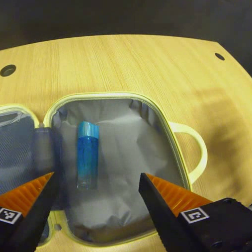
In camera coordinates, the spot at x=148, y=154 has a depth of 0.318 metres.
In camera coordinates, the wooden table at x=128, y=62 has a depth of 0.469 metres.
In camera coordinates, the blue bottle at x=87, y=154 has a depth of 0.285 metres.
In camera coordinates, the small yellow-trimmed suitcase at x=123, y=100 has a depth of 0.320 metres.
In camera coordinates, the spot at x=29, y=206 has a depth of 0.076 metres.
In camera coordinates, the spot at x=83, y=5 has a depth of 0.324 metres.
